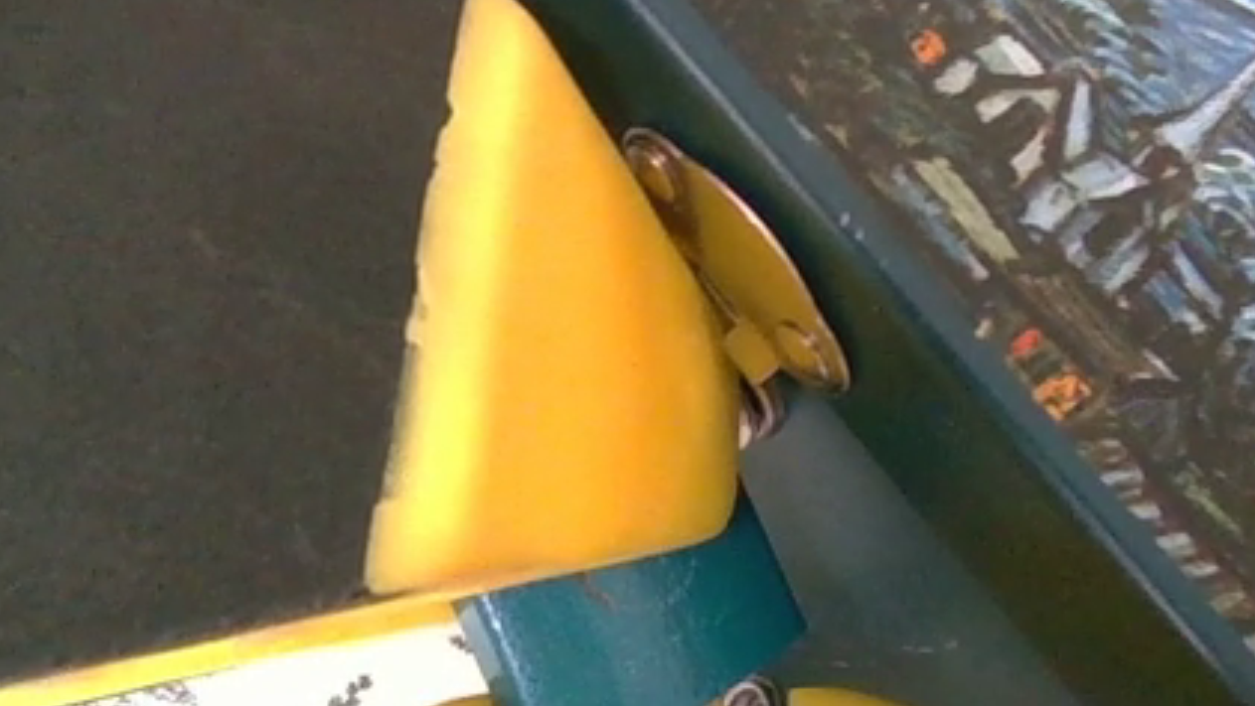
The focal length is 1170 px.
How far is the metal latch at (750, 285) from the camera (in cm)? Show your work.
Actual span ≈ 1.8 cm
Opposite edges: (682, 154), (802, 384)
Apparent span = √((802 − 682)² + (384 − 154)²) = 259 px
Distance from the camera = focal length × actual span ÷ apparent span = 1170 × 1.8 ÷ 259 = 8.1 cm
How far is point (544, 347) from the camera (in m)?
0.064
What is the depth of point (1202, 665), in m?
0.072
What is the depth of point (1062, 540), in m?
0.075
